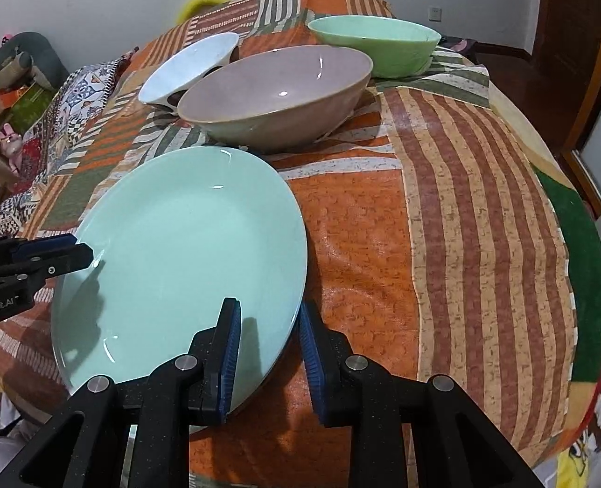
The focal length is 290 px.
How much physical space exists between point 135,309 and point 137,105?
371mm

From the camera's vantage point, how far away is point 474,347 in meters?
0.128

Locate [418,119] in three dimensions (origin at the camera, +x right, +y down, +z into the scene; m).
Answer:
(0.092, -0.093, 0.192)

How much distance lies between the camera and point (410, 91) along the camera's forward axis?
0.676ft

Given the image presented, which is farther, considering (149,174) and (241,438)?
(149,174)

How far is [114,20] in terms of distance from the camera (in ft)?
3.005

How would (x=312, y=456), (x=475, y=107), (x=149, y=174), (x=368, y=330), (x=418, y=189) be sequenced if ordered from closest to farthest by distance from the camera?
(x=312, y=456), (x=368, y=330), (x=418, y=189), (x=149, y=174), (x=475, y=107)

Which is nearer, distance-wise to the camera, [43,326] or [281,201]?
[281,201]

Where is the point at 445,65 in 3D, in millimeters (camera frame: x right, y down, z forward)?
(179, -206, 260)

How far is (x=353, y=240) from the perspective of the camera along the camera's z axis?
0.156 metres

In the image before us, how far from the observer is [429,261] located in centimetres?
14.8

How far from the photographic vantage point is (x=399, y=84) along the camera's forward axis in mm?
228

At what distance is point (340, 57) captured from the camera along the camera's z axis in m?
0.209

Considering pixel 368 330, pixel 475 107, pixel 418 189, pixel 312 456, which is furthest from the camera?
pixel 475 107

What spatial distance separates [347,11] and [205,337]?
673mm

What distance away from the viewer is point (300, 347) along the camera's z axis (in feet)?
0.434

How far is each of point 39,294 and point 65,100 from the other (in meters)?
0.718

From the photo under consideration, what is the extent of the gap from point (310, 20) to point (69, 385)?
58.4 cm

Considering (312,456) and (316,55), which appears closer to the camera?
(312,456)

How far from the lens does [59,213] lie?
0.262 m

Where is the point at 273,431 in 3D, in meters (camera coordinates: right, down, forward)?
(-0.010, 0.088, 0.115)

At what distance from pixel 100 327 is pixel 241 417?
0.340ft

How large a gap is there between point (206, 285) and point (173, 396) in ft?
0.285
